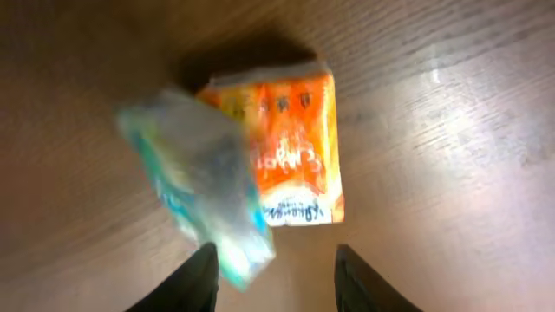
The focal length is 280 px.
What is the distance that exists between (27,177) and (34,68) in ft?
0.228

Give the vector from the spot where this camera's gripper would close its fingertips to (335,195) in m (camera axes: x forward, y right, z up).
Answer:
(0.035, 0.028, 0.016)

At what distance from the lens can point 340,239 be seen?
18.8 cm

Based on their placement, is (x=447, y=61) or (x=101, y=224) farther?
(x=101, y=224)

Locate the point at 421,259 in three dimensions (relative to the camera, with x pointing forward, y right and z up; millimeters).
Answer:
(199, 105, -75)

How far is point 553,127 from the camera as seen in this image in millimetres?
144

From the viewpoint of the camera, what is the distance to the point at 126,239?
18.6cm

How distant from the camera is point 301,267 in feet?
0.667

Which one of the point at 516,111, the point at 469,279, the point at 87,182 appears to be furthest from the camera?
the point at 469,279

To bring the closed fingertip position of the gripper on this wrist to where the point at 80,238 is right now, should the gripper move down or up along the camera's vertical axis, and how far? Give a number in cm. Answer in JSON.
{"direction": "down", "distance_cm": 2.1}

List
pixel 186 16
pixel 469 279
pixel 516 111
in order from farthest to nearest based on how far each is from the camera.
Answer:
pixel 469 279
pixel 516 111
pixel 186 16

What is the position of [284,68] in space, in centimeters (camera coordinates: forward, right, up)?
(12.1, 0.4, 3.7)

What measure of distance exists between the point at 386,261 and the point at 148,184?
16.8 centimetres

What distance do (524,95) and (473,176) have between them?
0.049 metres

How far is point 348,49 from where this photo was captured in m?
0.123

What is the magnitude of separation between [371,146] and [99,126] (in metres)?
0.141

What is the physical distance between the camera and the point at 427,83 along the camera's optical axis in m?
0.131

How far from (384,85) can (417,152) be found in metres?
0.046

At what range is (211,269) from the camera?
0.283 ft

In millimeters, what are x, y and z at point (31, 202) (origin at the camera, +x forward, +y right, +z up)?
(169, -147, -29)

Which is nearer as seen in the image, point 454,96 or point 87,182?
point 454,96

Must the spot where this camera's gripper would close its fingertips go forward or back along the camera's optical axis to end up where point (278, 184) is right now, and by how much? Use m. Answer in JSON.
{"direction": "forward", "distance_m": 0.031}

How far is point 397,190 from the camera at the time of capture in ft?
0.542

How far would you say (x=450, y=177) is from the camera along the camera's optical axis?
0.526 feet

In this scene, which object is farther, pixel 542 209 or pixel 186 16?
pixel 542 209

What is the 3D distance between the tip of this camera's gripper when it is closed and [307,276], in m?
0.130

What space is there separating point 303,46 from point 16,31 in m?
0.121
